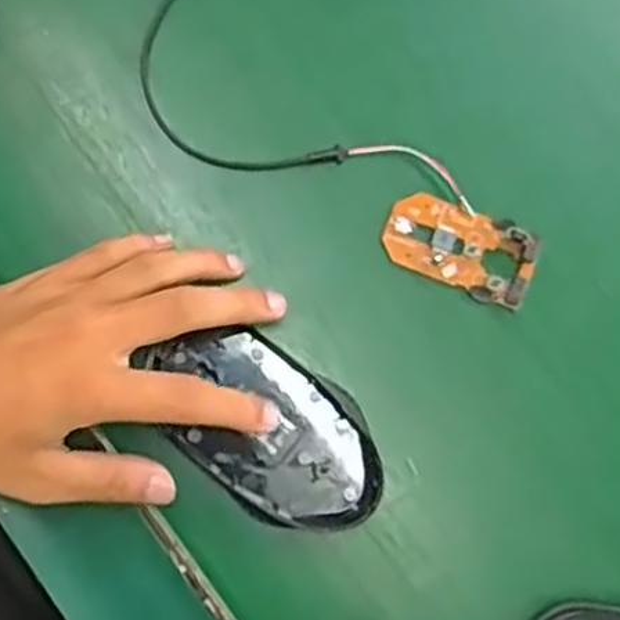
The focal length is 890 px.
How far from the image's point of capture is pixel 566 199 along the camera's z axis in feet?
1.455

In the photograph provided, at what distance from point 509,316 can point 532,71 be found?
0.399 feet

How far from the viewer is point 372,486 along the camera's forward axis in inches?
15.43

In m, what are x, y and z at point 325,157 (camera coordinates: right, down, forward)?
(0.006, -0.073, 0.418)

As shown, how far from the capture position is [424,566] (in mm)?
400

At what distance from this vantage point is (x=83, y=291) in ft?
1.201

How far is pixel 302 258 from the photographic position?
1.357 ft

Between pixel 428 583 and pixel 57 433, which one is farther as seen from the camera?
pixel 428 583

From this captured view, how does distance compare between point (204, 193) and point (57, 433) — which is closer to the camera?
point (57, 433)

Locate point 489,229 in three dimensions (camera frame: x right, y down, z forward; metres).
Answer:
(0.082, -0.038, 0.421)

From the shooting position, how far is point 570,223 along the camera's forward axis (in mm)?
442

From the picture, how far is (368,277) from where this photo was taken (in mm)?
416

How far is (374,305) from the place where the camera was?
416 mm

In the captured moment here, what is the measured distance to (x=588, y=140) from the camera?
444 millimetres

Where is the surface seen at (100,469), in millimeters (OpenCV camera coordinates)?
(-87, 66, 362)

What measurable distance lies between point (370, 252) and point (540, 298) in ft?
0.276

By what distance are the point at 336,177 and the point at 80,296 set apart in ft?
0.437

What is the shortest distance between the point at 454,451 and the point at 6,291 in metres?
0.212

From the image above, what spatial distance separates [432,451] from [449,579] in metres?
0.054

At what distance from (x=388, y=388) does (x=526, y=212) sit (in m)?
0.110

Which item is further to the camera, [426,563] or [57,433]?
[426,563]
